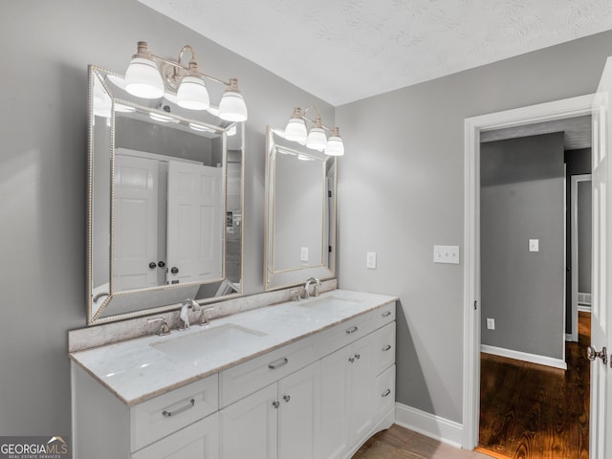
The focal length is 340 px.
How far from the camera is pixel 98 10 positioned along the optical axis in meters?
1.41

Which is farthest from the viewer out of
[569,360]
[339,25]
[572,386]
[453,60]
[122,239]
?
[569,360]

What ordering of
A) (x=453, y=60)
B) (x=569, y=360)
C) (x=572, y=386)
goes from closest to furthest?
(x=453, y=60)
(x=572, y=386)
(x=569, y=360)

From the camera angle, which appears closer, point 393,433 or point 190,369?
point 190,369

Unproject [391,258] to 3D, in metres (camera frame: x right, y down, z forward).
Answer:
(0.63, 0.21, 2.47)

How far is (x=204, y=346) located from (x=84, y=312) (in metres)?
0.52

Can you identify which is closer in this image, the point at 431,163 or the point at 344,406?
the point at 344,406

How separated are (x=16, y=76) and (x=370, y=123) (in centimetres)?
208

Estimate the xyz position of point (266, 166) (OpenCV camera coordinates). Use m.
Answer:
(-0.25, -0.40, 2.12)

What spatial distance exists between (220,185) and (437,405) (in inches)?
79.0

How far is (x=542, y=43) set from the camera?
1858 mm

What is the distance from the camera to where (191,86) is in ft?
4.89

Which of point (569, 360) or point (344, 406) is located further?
point (569, 360)

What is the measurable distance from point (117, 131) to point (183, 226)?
514 mm

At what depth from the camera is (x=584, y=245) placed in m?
4.96

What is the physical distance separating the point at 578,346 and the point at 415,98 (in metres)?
3.65

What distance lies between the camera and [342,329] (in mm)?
1838

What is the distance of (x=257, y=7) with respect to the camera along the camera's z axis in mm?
1579

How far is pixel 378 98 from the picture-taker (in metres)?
2.54

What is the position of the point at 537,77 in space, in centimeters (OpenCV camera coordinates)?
(133, -87, 192)

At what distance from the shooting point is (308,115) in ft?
8.36

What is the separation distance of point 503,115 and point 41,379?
103 inches

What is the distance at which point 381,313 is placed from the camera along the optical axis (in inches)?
87.9
